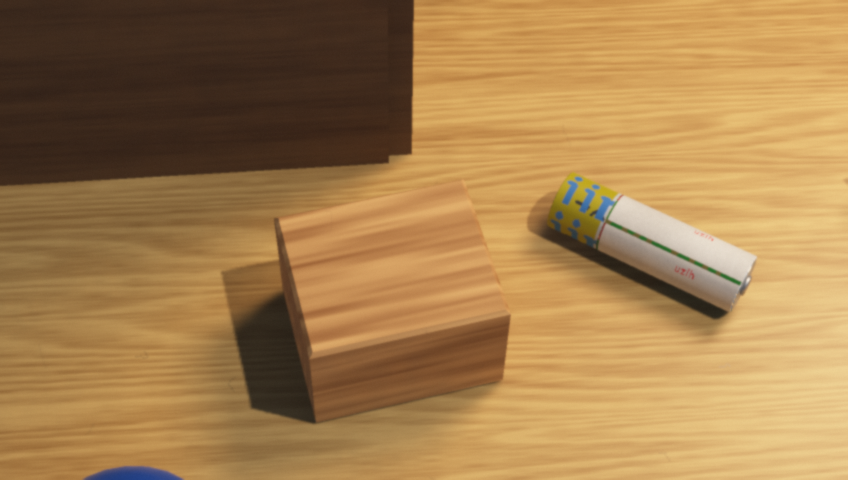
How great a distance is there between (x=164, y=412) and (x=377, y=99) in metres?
0.128

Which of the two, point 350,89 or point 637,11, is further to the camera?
point 637,11

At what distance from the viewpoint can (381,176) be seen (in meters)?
0.526

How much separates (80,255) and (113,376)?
0.167 ft

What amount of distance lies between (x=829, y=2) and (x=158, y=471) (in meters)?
0.332

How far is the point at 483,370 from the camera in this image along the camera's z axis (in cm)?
46.8

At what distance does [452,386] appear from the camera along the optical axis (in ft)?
1.548

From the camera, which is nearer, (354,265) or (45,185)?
(354,265)

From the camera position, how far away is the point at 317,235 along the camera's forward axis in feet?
1.499

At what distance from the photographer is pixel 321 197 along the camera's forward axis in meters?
0.520

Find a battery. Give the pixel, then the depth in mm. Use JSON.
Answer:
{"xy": [652, 241], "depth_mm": 488}

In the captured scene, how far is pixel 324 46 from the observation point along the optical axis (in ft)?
1.555

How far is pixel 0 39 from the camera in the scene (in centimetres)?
45.8

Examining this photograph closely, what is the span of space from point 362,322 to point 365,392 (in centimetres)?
3.1

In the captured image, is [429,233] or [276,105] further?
[276,105]

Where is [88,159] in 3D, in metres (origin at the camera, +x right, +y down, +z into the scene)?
(-0.119, -0.029, 0.512)

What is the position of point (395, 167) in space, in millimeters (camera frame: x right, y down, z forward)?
(-10, -26, 528)

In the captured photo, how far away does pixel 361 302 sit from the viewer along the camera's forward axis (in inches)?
17.45
